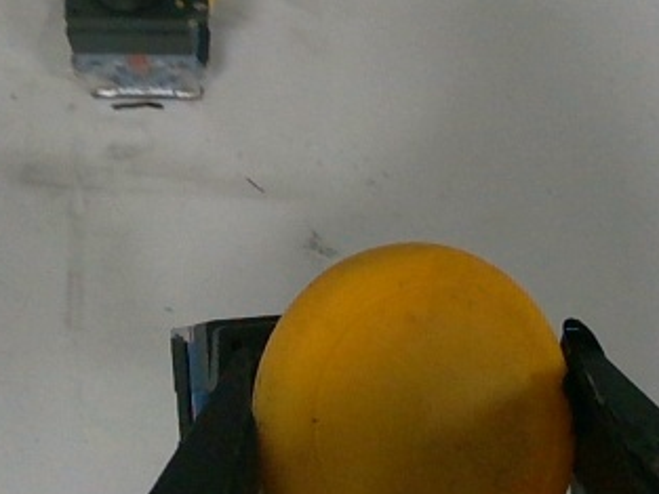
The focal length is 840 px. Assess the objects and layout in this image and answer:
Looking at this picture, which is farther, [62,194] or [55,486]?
[62,194]

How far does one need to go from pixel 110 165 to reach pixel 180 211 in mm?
24

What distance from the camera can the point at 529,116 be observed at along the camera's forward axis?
24.4 centimetres

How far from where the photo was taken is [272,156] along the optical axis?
23.6cm

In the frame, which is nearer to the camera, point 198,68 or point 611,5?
point 198,68

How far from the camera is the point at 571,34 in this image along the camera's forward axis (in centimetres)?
25.3

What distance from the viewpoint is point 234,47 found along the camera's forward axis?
246 millimetres

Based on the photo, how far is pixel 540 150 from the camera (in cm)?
24.1

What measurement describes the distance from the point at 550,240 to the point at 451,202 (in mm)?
29

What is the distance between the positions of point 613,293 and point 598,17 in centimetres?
8.8

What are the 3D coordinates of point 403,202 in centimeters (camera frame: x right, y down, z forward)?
(2.0, -1.3, 23.4)

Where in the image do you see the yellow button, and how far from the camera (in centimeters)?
(415, 427), 8.8 centimeters

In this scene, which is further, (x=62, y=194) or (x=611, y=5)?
(x=611, y=5)

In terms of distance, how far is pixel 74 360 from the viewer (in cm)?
21.6

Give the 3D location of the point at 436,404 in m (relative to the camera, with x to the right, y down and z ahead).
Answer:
(0.011, 0.016, 0.089)

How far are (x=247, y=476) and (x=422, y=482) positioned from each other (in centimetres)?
1.9

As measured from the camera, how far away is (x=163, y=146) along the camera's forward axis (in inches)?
9.27

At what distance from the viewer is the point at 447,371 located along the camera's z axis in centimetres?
8.9
